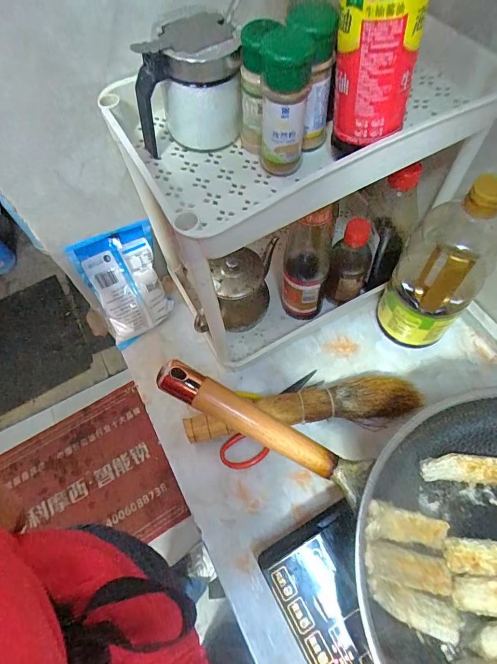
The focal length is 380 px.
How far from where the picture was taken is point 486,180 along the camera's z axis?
0.336 metres

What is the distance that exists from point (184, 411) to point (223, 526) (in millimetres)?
154

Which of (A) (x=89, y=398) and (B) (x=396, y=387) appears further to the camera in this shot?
(A) (x=89, y=398)

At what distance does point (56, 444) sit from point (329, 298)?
1.106 m

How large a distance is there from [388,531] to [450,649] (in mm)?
114

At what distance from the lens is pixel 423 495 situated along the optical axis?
0.408 meters

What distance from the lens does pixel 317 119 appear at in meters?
0.347

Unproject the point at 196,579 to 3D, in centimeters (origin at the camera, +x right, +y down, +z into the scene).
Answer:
(-13.5, 64.1, 98.4)

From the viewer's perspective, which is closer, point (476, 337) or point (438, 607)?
point (438, 607)

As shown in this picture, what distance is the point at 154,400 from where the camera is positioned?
54.0 centimetres

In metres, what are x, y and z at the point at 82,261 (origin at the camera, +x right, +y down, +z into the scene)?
(-0.227, -0.097, 0.520)

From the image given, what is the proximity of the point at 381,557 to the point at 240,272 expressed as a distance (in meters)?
0.346

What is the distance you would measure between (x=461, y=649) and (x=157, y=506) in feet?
3.110

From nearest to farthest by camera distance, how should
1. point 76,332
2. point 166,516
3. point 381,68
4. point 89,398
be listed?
point 381,68 < point 166,516 < point 89,398 < point 76,332

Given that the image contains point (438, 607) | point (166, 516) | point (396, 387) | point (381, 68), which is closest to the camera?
point (381, 68)

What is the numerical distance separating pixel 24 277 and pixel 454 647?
1.763 metres

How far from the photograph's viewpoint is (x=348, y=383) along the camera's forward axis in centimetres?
50.2

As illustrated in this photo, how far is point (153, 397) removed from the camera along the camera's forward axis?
0.542m

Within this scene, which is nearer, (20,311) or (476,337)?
(476,337)

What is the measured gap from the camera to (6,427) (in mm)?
1318

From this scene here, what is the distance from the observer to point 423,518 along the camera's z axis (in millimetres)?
385

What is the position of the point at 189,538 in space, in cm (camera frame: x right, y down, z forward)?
(-16.6, 57.9, 106.5)

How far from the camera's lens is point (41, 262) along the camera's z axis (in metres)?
1.603
